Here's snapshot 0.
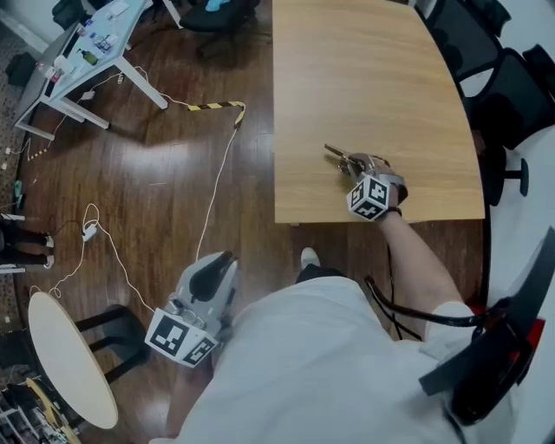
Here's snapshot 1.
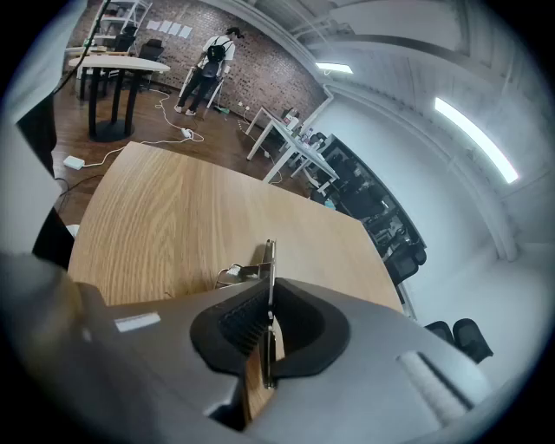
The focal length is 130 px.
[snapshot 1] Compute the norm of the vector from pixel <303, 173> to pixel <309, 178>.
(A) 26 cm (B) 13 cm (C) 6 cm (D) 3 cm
A
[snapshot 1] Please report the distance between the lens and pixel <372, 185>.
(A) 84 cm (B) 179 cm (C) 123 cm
C
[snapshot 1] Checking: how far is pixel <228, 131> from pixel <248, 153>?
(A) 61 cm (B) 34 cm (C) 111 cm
A
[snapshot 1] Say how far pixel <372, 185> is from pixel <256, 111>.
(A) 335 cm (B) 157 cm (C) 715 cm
A
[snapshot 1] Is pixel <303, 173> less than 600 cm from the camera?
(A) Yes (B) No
A
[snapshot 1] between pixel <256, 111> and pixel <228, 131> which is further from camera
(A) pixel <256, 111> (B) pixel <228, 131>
A
